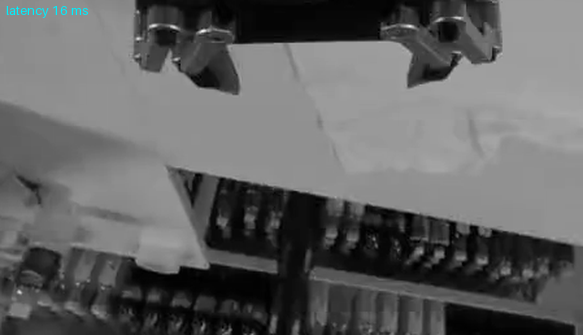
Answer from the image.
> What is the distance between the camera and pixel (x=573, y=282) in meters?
1.516 m
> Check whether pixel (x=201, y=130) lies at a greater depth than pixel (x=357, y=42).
Yes
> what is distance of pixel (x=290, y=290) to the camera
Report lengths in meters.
1.191 m
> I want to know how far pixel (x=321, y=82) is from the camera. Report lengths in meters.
0.395 m
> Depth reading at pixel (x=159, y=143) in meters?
0.565 m
